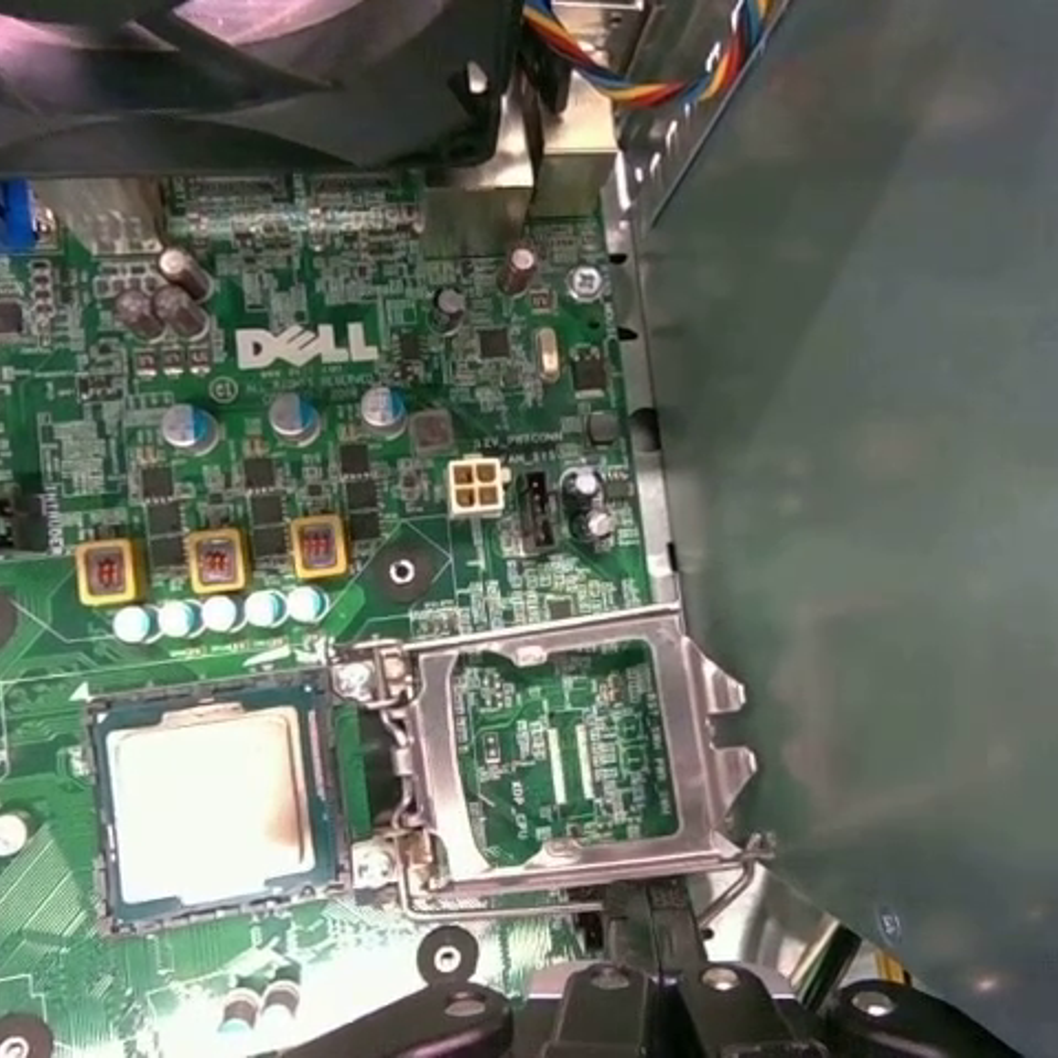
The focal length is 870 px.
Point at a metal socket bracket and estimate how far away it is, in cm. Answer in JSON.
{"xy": [710, 772], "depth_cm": 15.5}
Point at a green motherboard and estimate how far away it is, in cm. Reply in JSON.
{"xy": [58, 710], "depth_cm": 15.7}
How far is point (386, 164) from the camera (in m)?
0.123
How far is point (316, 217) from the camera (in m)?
0.173
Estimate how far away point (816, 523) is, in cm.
12.6
